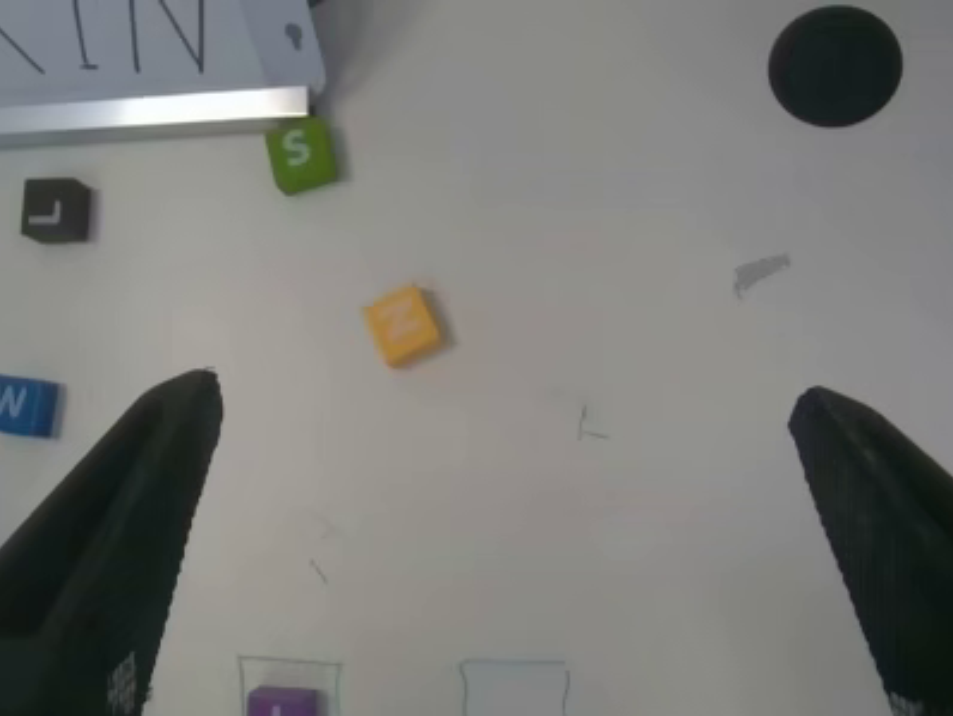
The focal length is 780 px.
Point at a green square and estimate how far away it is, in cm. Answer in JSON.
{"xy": [302, 166], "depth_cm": 37.9}
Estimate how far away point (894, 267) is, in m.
0.352
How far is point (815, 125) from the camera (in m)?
0.361
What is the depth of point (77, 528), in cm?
9.3
